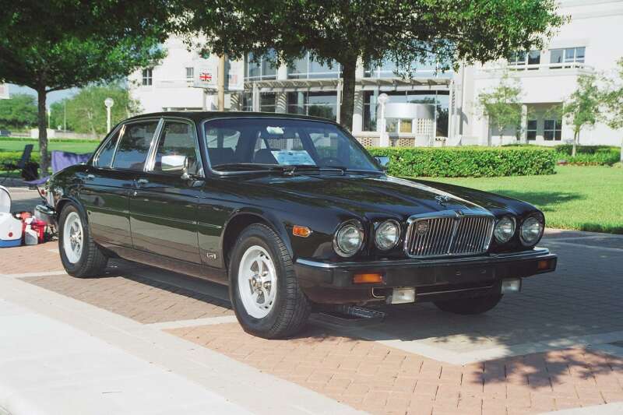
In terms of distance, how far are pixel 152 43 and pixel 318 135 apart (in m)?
18.1

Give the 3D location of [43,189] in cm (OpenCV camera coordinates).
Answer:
(-375, -25, 1105)

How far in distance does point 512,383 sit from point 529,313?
7.35 feet

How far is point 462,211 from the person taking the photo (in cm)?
596

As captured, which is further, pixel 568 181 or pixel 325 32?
pixel 568 181

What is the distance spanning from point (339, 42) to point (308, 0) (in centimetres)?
119

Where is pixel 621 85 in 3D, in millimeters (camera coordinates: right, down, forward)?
(16970, -6686, 43219)

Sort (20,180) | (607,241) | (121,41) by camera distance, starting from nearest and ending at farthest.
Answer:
(607,241), (121,41), (20,180)

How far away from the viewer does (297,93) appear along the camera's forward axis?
56.4 m

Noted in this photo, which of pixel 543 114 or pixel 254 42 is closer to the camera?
pixel 254 42

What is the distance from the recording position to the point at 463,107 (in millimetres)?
51219

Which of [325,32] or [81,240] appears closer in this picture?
[81,240]

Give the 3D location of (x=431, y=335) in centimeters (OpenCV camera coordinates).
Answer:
(95, 102, 630)

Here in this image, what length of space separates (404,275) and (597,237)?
8.31 meters

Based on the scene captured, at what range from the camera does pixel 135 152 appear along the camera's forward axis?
784 centimetres

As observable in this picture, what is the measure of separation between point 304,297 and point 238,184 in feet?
3.72

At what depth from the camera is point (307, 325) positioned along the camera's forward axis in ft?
21.5

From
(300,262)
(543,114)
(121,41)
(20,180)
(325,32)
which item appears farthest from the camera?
(543,114)

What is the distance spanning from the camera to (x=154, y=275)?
348 inches

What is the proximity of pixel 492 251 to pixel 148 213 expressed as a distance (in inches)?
121

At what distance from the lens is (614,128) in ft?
136

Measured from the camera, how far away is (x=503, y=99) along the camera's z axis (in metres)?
47.3

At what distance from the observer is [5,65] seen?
73.5ft
